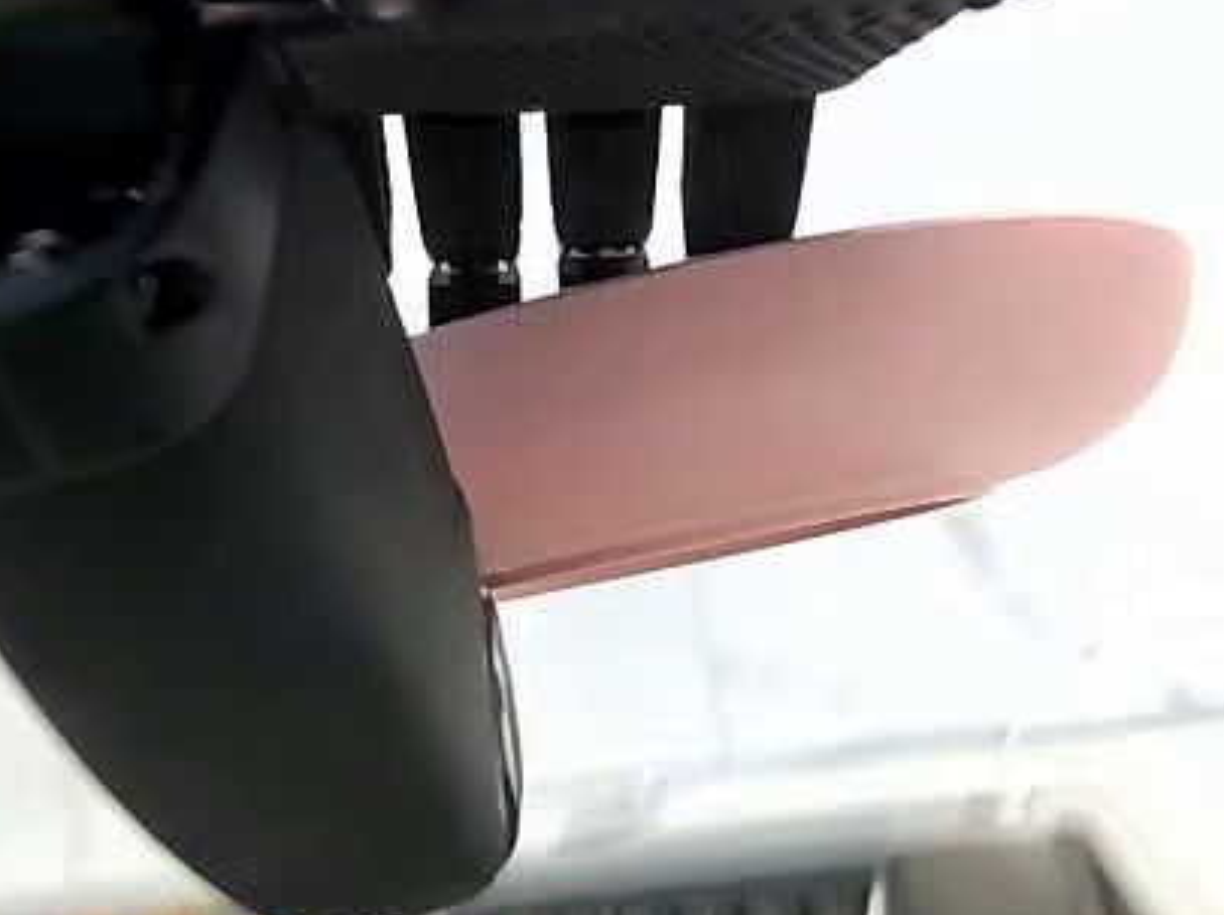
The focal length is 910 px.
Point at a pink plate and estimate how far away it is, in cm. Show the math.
Position in the image: (811, 388)
Edges: (789, 244), (852, 527)
Apparent span = sqrt((852 - 789)^2 + (527 - 244)^2) = 290 px
Actual span: about 3.2 cm
Depth = focal length * actual span / apparent span = 910 * 3.2 / 290 = 10.0 cm
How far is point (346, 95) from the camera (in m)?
0.073
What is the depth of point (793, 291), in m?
0.091
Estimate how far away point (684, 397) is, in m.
0.091
